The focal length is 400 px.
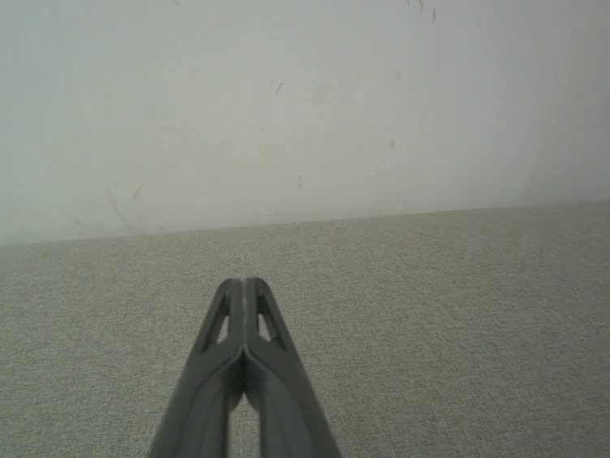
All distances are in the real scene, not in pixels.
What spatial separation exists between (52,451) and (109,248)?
0.749 feet

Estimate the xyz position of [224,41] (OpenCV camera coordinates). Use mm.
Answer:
(-93, -215, 445)

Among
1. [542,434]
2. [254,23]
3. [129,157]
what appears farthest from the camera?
[129,157]

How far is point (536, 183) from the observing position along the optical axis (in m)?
0.633

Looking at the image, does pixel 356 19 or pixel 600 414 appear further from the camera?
pixel 356 19

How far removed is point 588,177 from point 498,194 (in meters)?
0.142

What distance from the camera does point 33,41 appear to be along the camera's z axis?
1.330 feet

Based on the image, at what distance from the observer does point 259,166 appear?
1.770 feet

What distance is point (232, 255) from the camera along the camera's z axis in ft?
1.229

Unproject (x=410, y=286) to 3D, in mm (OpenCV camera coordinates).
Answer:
(84, 48, 337)

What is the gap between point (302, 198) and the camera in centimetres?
57.9

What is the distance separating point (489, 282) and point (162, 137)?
0.401 meters

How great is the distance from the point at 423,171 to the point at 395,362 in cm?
38.1

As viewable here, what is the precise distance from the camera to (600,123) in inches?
23.29

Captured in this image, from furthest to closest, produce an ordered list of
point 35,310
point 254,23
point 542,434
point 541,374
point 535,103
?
1. point 535,103
2. point 254,23
3. point 35,310
4. point 541,374
5. point 542,434

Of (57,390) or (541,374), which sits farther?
(541,374)

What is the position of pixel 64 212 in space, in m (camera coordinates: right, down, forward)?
(-0.343, -0.023, 0.525)

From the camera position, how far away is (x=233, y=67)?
1.520 feet

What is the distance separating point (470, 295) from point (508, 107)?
0.339 metres

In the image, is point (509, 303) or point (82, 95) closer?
point (509, 303)

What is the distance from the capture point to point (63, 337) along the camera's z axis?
0.904 ft

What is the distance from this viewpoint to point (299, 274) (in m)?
0.347

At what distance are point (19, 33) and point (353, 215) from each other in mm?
483
